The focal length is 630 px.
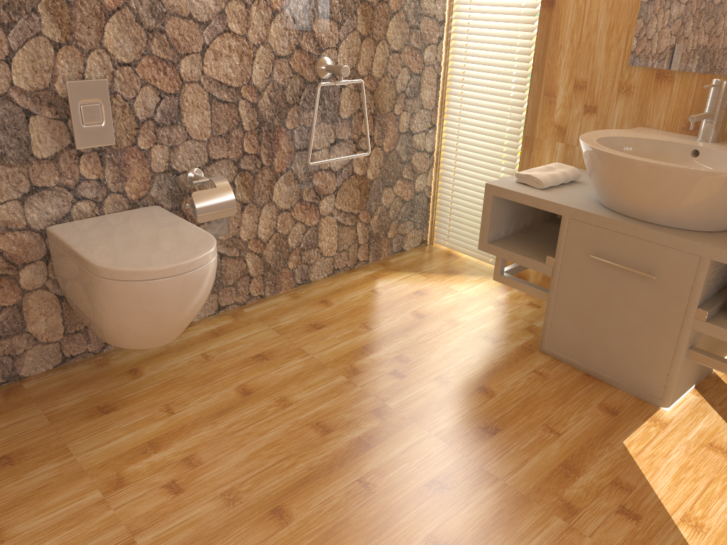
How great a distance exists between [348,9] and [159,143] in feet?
3.03

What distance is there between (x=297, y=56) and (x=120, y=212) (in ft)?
2.86

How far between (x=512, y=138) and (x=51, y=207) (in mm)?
1865

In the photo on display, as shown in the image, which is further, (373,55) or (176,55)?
(373,55)

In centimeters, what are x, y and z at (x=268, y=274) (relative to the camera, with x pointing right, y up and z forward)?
(-39, -1, 260)

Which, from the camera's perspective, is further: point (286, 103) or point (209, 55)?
point (286, 103)

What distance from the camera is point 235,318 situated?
2.50m

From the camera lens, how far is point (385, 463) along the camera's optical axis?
1.76m

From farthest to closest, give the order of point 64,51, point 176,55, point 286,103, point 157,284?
point 286,103 > point 176,55 > point 64,51 > point 157,284

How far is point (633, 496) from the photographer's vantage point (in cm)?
167

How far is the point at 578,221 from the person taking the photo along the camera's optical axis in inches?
82.2

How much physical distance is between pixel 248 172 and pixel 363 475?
1.22 metres

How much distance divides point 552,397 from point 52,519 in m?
1.50

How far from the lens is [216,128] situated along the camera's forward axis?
87.4 inches

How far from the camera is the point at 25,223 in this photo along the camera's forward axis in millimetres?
1888

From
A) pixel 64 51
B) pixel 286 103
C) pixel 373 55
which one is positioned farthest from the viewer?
pixel 373 55

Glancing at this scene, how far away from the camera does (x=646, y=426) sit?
1952mm

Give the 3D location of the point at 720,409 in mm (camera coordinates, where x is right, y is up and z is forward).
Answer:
(1163, -445, 2049)

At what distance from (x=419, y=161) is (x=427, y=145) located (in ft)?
0.28

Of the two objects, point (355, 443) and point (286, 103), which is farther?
point (286, 103)

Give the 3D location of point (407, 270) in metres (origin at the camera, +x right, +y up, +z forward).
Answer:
(0.21, 0.01, 2.98)

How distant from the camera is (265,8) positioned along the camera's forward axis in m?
2.20

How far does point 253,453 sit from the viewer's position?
1.78m
